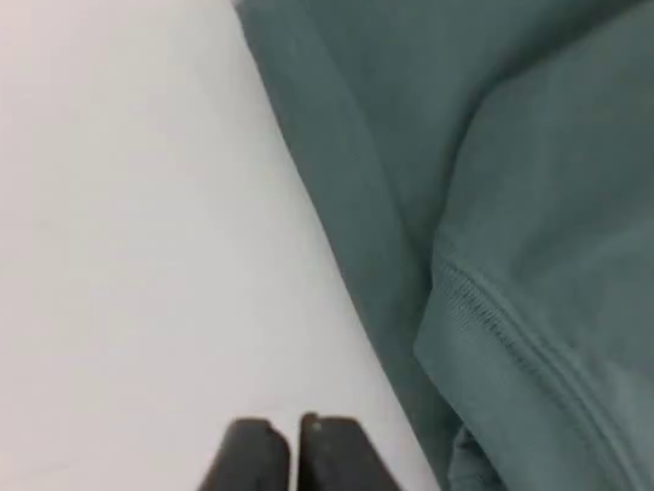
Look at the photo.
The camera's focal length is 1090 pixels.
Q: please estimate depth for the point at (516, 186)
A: 26.0 cm
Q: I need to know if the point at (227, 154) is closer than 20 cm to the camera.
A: No
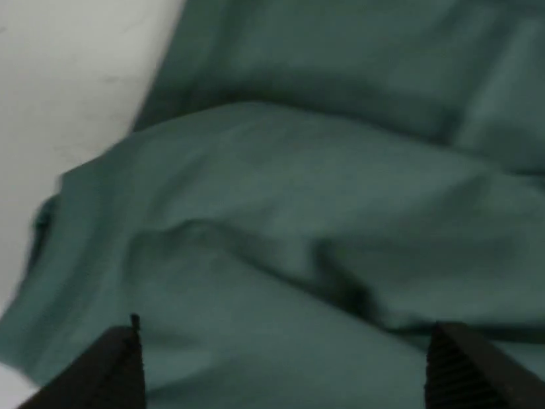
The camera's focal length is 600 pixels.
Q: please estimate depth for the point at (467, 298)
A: 24.9 cm
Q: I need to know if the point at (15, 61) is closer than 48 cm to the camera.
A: Yes
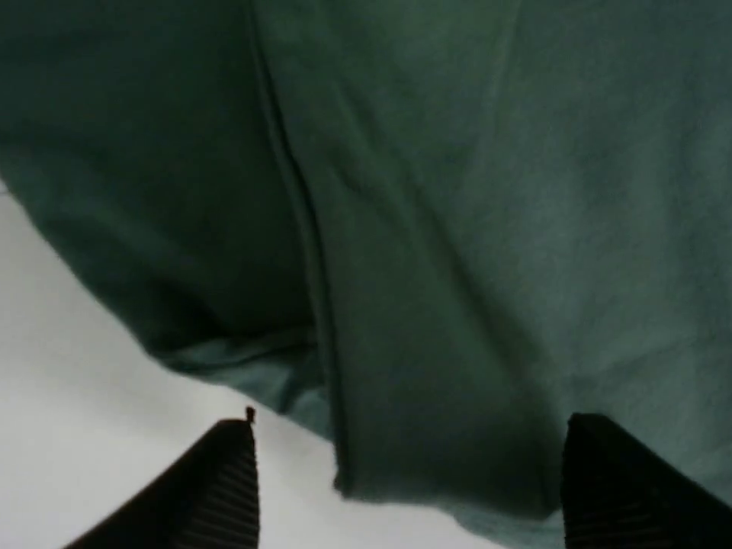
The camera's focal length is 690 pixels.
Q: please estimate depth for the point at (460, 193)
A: 14.1 cm
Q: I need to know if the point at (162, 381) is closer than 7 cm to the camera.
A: No
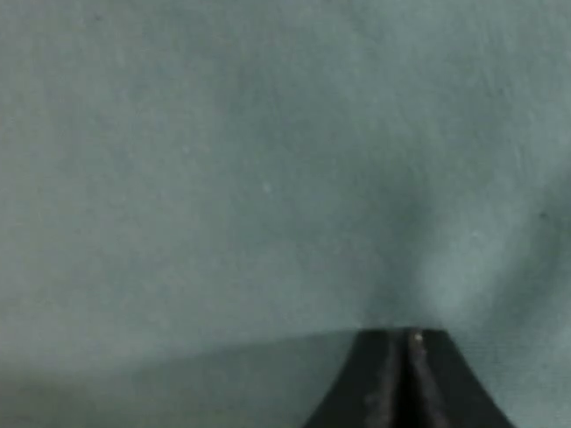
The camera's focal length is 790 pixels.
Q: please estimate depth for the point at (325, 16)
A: 10.3 cm
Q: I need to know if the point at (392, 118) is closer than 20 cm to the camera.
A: Yes
